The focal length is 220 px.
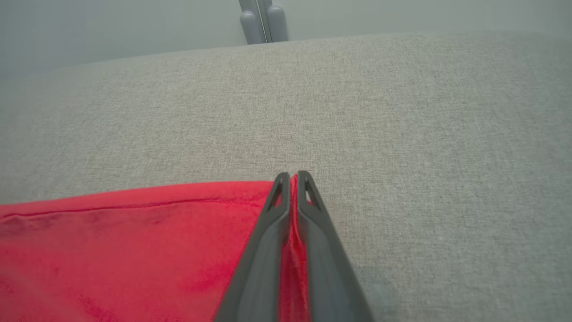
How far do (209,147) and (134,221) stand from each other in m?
0.07

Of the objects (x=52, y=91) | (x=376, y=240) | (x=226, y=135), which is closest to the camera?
(x=376, y=240)

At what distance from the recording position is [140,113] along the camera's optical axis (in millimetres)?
209

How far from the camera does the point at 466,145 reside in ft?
0.52

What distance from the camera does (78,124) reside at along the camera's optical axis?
213 millimetres

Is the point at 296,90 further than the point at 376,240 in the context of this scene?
Yes

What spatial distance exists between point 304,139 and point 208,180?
0.265 feet

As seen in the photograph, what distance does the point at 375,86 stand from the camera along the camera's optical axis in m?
0.19

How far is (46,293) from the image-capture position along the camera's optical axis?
0.453 ft

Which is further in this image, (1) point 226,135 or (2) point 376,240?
(1) point 226,135

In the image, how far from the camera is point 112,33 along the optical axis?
1.647 feet

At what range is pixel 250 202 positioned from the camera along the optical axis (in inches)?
5.93

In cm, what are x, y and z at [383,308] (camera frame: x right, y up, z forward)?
(5.5, -8.4, 12.1)

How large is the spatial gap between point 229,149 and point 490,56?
0.842 feet

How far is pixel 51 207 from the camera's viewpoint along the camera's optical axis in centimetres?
16.4

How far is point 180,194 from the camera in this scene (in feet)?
0.53

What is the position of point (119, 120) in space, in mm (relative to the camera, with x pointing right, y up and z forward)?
(-160, 38, 208)

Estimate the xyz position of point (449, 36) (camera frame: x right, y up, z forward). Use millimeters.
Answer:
(168, 127, 218)

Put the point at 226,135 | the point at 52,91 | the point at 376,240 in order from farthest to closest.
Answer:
the point at 52,91, the point at 226,135, the point at 376,240

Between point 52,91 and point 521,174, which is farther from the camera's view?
point 52,91

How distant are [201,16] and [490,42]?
1.639 ft

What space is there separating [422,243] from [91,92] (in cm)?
34.0

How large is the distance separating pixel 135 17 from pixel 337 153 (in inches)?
22.18
